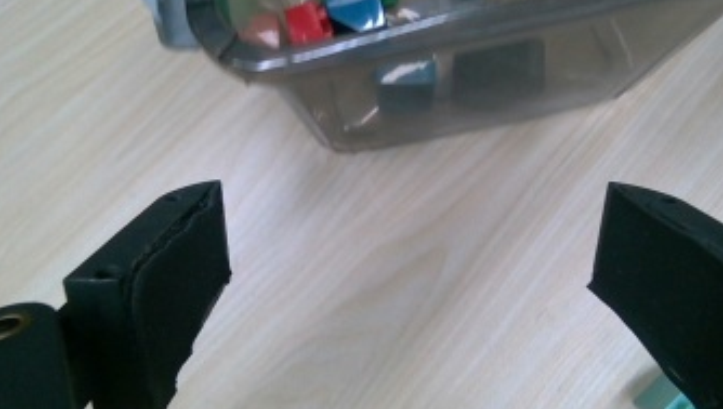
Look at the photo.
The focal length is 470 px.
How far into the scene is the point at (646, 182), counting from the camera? 10.1 in
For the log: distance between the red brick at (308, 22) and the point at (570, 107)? 6.2 in
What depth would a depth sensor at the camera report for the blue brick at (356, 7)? 10.5 in
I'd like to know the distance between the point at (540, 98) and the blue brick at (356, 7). 4.5 in
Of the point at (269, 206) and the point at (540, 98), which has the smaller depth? The point at (540, 98)
